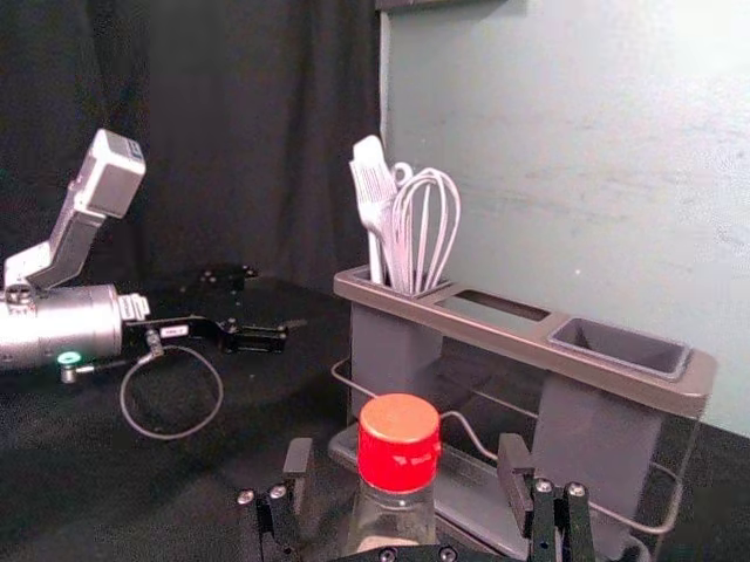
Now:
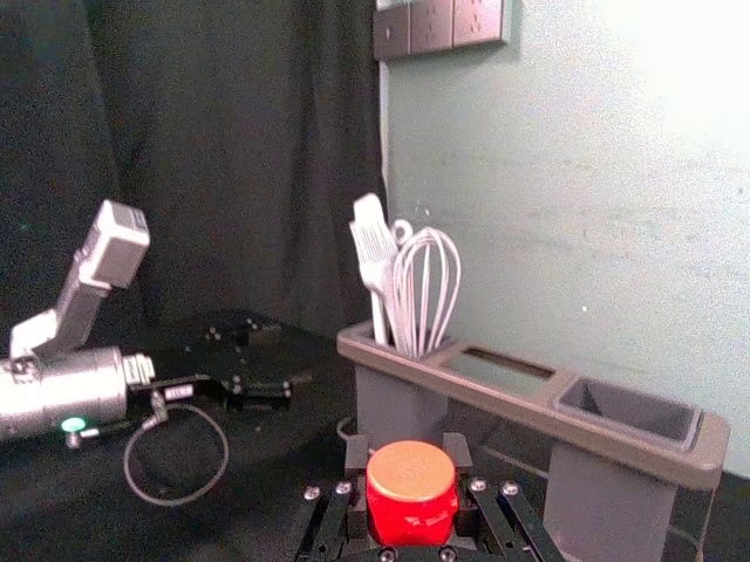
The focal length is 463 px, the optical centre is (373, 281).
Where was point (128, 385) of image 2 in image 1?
[123, 321]
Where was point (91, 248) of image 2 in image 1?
[86, 176]
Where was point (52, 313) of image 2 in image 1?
[46, 245]
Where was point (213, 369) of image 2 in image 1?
[209, 310]
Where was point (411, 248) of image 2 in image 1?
[412, 187]
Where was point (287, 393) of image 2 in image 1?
[282, 336]
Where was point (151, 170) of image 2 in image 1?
[144, 116]
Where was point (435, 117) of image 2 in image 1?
[436, 72]
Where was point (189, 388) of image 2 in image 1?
[184, 327]
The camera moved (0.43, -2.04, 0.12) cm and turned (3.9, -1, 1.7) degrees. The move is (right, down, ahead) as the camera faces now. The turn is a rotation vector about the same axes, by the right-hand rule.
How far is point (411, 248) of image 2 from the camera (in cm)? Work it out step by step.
Match in image 1: (412, 187)
Lens distortion: small
With the camera's turn undone = (412, 187) rotated by (-3.9, 1, -1.7) degrees = (417, 218)
Disparity in y = 218 − 248 = -30 px
Pixels from centre = 218 − 281 = -63 px
Depth = (focal length × move down − pixels from centre × move ahead) ÷ disparity = (463 × (-2.04) − (-63) × 0.12) ÷ (-30) = (-944.52 − (-7.56)) ÷ (-30) = -936.96 ÷ (-30) = 31.2 cm
